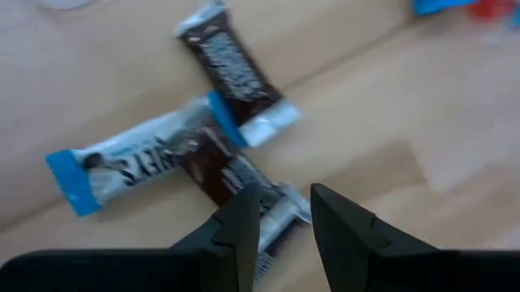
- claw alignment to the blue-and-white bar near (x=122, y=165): Left by 3.1 inches, up by 0.2 inches
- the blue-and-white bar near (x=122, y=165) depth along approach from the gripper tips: 0.8 inches
